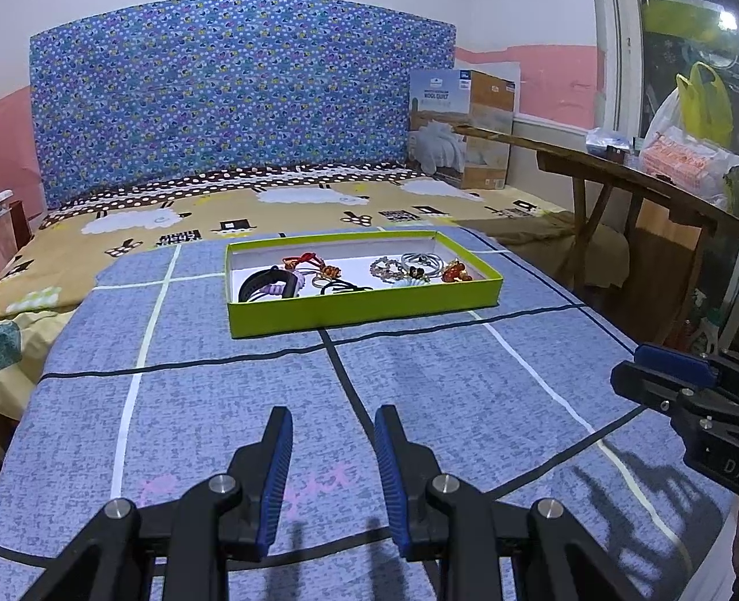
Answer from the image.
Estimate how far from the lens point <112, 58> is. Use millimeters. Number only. 852
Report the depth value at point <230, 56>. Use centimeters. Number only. 108.7
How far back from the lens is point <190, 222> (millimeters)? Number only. 779
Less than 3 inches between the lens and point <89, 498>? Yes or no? no
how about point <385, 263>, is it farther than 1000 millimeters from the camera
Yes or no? no
